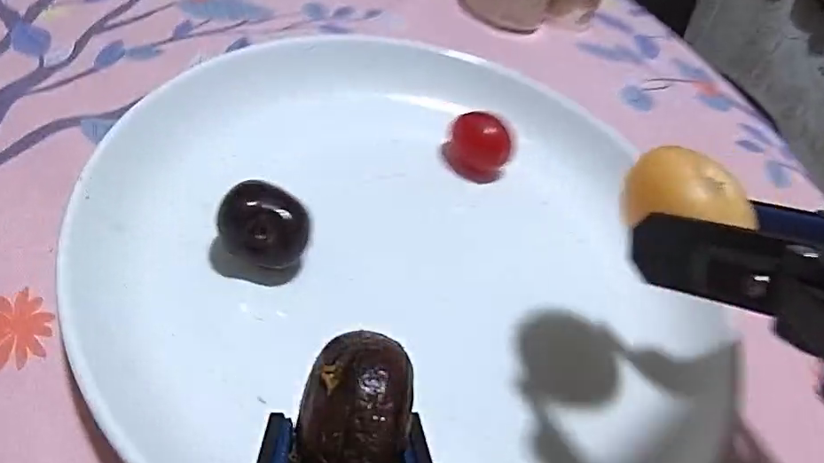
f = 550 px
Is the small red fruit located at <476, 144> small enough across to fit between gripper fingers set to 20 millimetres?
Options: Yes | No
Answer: No
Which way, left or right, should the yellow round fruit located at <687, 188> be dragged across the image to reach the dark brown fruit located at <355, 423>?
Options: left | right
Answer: left
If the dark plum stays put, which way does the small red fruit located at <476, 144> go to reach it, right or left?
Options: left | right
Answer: left
